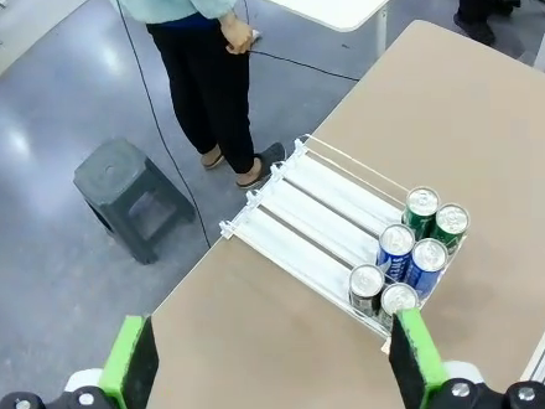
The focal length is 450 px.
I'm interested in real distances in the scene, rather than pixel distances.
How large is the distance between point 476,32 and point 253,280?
6.949ft

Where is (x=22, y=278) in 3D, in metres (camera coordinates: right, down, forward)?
(-1.200, 0.368, 1.897)

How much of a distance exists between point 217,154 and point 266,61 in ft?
2.230

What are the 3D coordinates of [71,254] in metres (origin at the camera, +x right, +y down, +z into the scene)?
(-0.936, 0.241, 1.924)

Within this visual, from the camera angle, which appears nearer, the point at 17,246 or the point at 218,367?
the point at 218,367

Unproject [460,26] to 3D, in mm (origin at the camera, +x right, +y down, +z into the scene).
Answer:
(1080, -1009, 2256)

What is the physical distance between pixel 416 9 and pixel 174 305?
93.82 inches

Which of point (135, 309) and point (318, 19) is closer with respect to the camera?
point (318, 19)

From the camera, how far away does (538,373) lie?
73.0cm

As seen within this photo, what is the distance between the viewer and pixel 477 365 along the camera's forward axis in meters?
0.656

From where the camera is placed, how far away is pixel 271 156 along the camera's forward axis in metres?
1.976

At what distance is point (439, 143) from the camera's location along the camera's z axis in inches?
34.26

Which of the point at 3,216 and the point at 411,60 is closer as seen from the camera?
the point at 411,60

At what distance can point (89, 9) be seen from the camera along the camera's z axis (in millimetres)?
2949

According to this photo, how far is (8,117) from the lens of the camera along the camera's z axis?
2.504 metres

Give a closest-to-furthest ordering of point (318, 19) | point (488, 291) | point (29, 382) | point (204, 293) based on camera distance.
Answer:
point (488, 291) → point (204, 293) → point (318, 19) → point (29, 382)

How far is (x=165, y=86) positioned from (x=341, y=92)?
97.2 centimetres

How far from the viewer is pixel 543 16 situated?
7.455 feet

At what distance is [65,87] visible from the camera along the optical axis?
253.6 centimetres

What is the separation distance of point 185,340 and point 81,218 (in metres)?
1.481

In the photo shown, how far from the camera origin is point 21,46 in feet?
9.564

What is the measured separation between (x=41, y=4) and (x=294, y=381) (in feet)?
12.367

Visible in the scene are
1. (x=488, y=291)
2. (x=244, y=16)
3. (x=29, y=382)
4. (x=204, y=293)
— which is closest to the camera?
(x=488, y=291)
